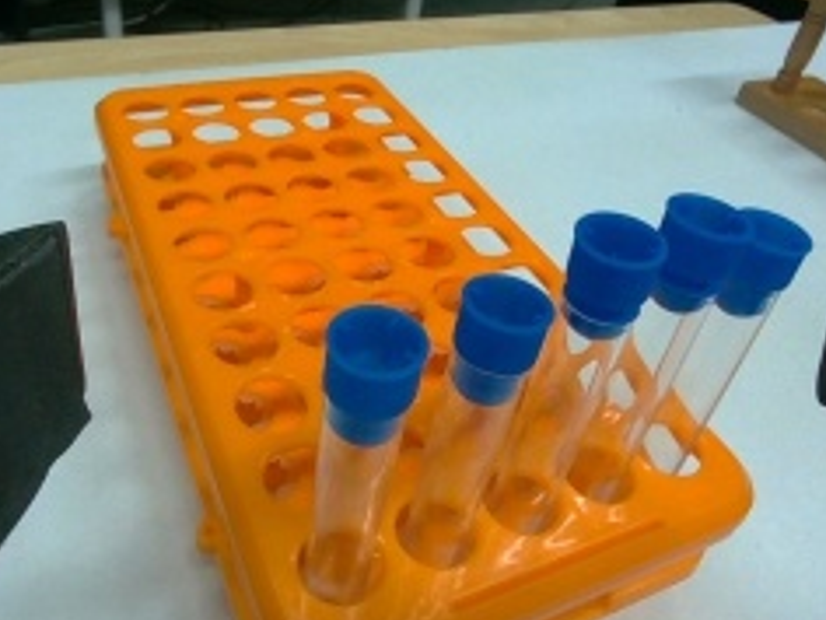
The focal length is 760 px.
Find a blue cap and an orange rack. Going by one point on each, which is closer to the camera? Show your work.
Blue cap: pixel (376, 338), depth ≈ 12.2 cm
Orange rack: pixel (299, 208), depth ≈ 26.0 cm
Compare the depths: 12.2 < 26.0
Closer: blue cap
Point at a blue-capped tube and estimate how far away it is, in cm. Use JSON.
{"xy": [505, 320], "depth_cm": 13.3}
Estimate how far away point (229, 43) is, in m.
0.525
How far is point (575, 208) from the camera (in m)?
0.373
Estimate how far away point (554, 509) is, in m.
0.173
